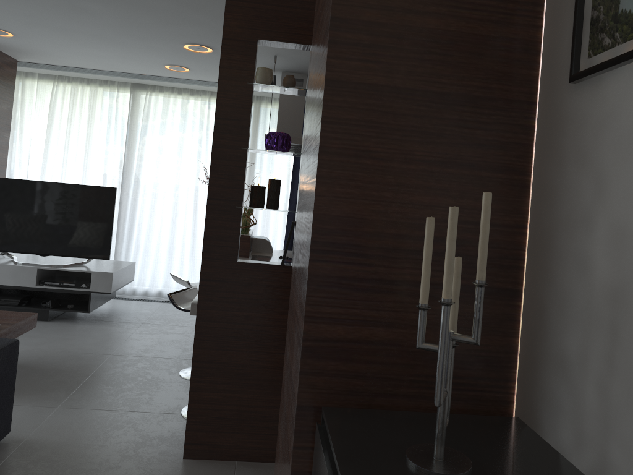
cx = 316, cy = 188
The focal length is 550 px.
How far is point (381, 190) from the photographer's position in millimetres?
1072

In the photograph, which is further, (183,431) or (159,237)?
(159,237)

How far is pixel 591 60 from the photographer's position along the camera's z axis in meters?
0.93

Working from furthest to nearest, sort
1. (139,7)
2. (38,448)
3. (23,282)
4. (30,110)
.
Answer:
1. (30,110)
2. (23,282)
3. (139,7)
4. (38,448)

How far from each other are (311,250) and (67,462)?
7.22ft

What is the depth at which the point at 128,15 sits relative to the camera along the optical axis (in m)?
3.98

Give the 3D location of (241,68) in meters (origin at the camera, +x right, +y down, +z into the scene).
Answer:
(-0.38, -0.60, 2.74)

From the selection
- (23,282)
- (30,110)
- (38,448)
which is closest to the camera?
(38,448)

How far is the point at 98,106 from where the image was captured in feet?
21.8

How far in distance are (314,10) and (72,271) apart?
359 cm

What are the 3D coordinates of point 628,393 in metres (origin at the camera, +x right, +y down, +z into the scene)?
(0.44, 0.29, 0.76)

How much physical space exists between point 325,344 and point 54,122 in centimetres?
644

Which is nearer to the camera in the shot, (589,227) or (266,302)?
(589,227)

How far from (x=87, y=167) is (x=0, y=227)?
4.99 feet

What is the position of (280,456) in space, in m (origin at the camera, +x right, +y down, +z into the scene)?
(-0.09, 0.68, 1.38)

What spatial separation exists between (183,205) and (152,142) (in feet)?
2.78

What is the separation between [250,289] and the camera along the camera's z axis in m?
2.72

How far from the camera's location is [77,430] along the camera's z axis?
2.88 meters

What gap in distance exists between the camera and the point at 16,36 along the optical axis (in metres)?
4.87

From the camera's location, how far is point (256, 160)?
6756mm

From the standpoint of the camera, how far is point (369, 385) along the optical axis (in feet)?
3.49

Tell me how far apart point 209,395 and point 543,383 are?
205 cm

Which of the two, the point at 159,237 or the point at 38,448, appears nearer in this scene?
the point at 38,448
